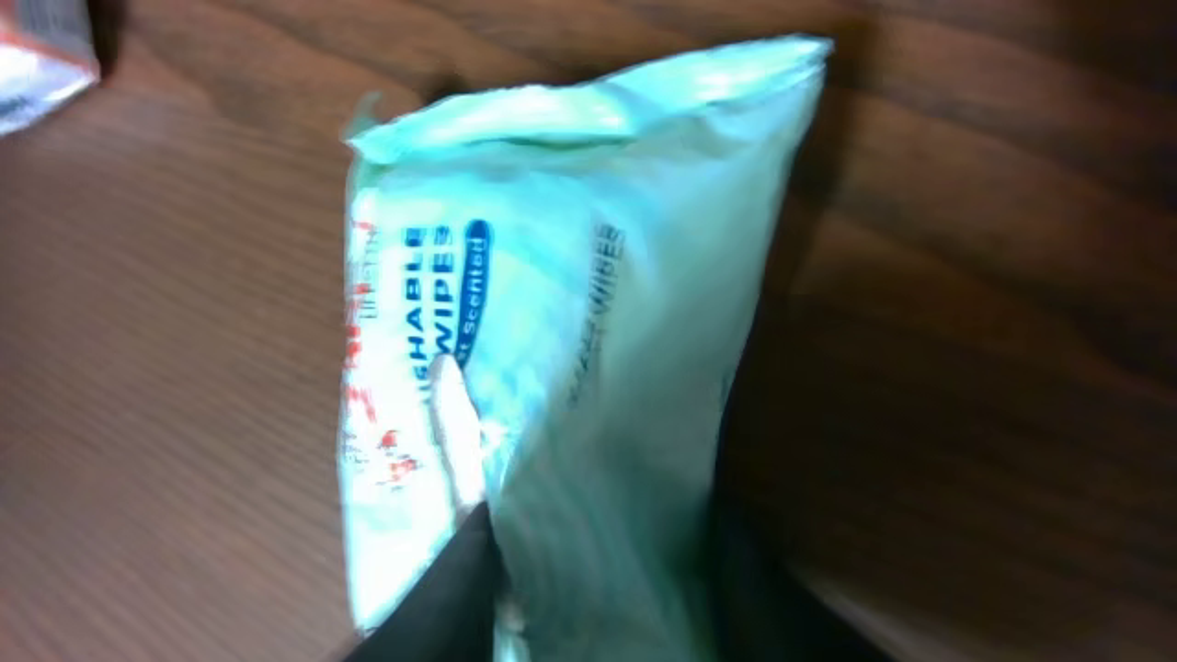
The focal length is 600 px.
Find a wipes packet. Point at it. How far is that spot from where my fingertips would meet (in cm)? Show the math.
Where the fingertips would meet: pixel (581, 547), depth ≈ 9.5 cm
Wipes packet: pixel (561, 208), depth ≈ 8.2 cm
Forward = object depth - fingertip depth = 8.2 - 9.5 = -1.3 cm
Right of the fingertips ≈ -0.3 cm
Down from the fingertips ≈ -5.1 cm
Straight-line distance = √(forward² + right² + down²) = √((-1.3)² + (-0.3)² + (-5.1)²) = 5.3 cm
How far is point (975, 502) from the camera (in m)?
0.089
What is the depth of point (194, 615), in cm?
15.5
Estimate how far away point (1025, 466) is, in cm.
8.6
